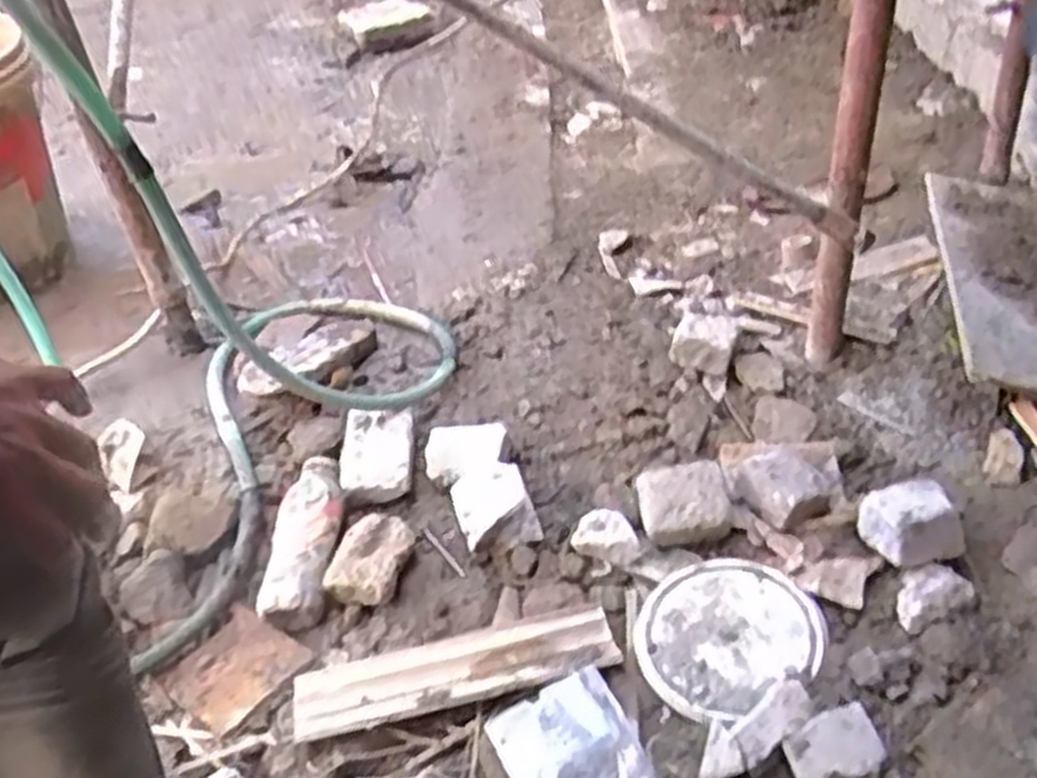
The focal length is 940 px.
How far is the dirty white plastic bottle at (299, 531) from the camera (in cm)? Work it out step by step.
Endpoints: (325, 456), (284, 628)
Physical size ≈ 18.6 cm
Size in pixels = √((325 - 284)² + (628 - 456)²) = 177 px
Depth = focal length × physical size / size in pixels = 940 × 18.6 / 177 = 98.8 cm
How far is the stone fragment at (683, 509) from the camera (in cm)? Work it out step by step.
Endpoints: (637, 505), (732, 505)
Physical size ≈ 10.0 cm
Size in pixels = 732 - 637 = 95 px
Depth = focal length × physical size / size in pixels = 940 × 10.0 / 95 = 98.9 cm
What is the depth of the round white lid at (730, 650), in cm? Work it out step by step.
Endpoints: (631, 638), (828, 638)
Physical size ≈ 18.6 cm
Size in pixels = 828 - 631 = 197 px
Depth = focal length × physical size / size in pixels = 940 × 18.6 / 197 = 88.8 cm
